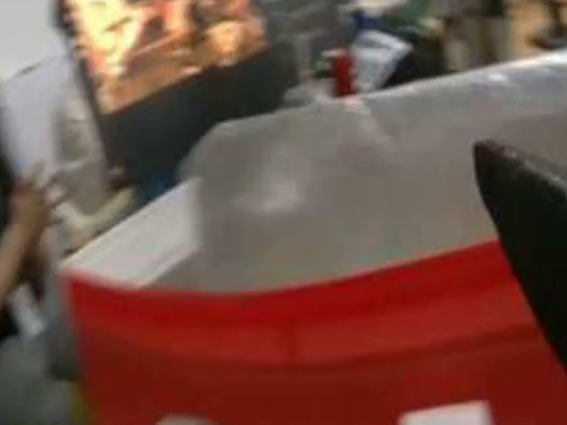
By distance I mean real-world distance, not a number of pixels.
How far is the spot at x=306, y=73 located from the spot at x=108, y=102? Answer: 0.444 m
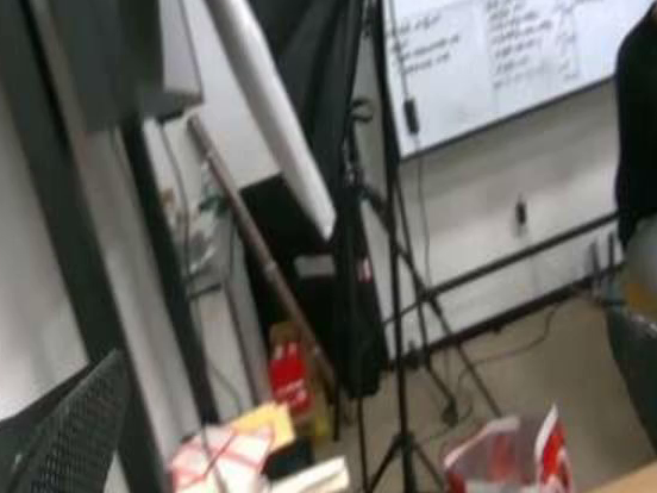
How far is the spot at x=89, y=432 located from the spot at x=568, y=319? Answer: 2.838 m
